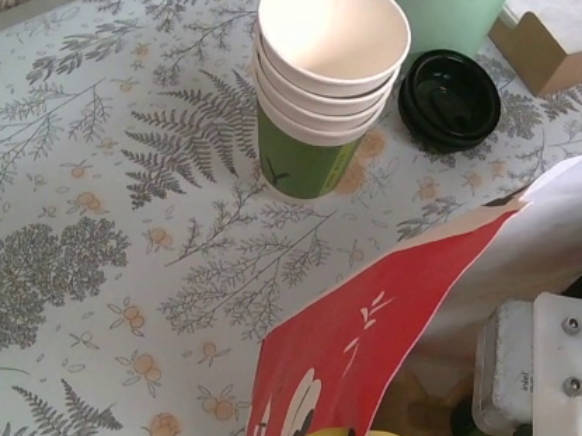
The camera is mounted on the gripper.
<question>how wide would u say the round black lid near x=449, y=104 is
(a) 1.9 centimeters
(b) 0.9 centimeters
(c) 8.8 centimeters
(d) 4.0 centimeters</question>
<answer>(c) 8.8 centimeters</answer>
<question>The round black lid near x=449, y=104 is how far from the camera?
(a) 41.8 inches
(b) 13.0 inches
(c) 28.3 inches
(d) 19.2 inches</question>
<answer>(d) 19.2 inches</answer>
